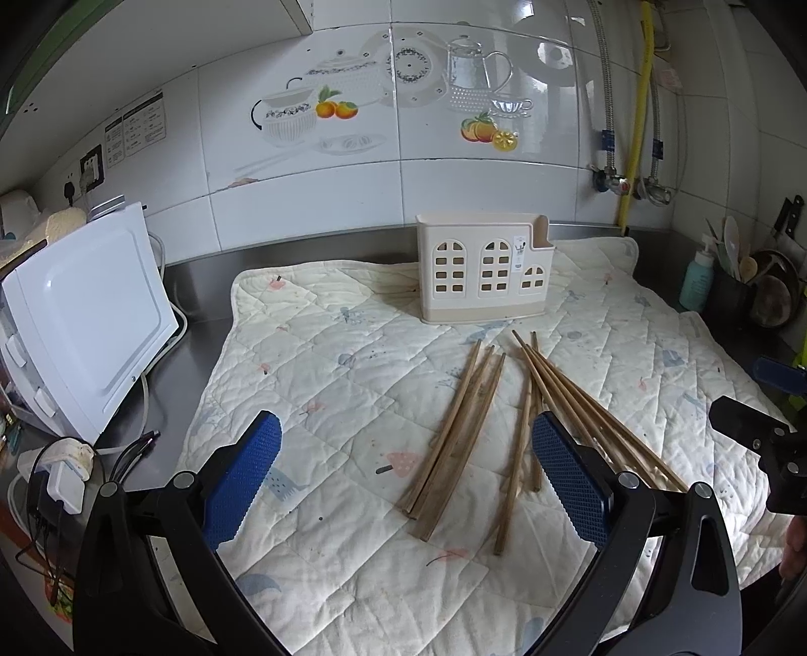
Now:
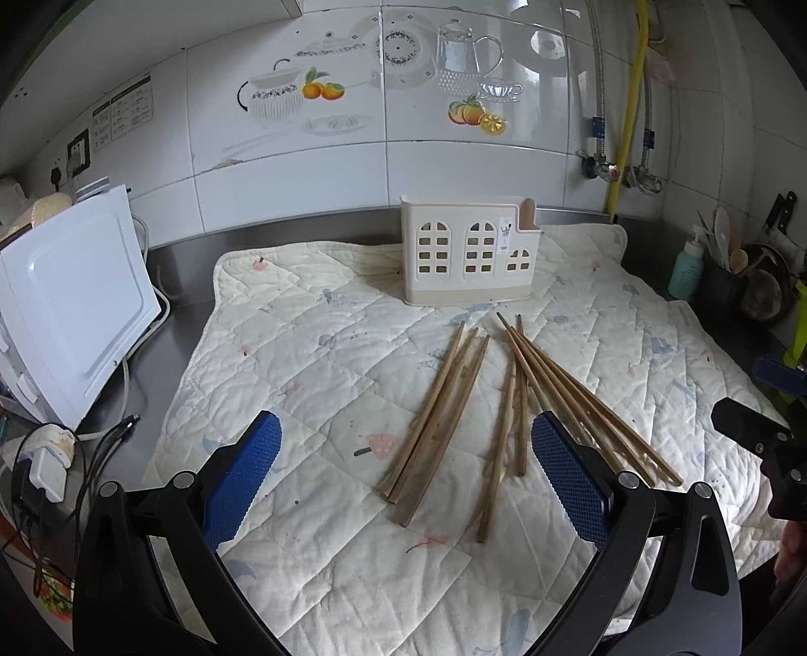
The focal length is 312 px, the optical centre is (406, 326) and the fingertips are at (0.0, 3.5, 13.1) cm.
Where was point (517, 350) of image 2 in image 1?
[532, 367]
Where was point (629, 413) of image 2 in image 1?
[640, 427]
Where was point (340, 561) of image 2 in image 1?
[363, 575]
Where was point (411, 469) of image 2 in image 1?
[431, 486]
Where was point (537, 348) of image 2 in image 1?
[551, 364]
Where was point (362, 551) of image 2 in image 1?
[384, 565]
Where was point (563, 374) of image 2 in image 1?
[575, 389]
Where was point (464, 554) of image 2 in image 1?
[481, 566]
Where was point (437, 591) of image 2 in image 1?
[455, 602]
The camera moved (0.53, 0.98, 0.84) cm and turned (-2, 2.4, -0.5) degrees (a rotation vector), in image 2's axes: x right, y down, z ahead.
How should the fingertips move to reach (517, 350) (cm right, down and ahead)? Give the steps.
Same point in image 1: (532, 367)
Lens distortion: small
Corrected for the turn = (532, 367) rotated by (2, -2.4, 0.5) degrees = (516, 356)
Parallax in y = 356 - 350 = 6 px, too small to triangulate
Depth by eye ≈ 32.2 cm
Right of the camera ≈ 12.0 cm
Down from the camera ≈ 2.6 cm
From the fingertips = (right, down, depth) - fingertips = (12.0, 2.6, 32.2) - (0.0, 3.5, 13.1) = (12.0, -0.9, 19.1) cm
Between the fingers? no
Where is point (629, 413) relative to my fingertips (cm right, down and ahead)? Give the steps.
Same point in image 1: (640, 427)
Lens distortion: too large to triangulate
Depth by eye ≈ 24.3 cm
Right of the camera ≈ 22.2 cm
Down from the camera ≈ 8.7 cm
From the fingertips = (right, down, depth) - fingertips = (22.2, 8.7, 24.3) - (0.0, 3.5, 13.1) = (22.2, 5.2, 11.2) cm
Between the fingers? no
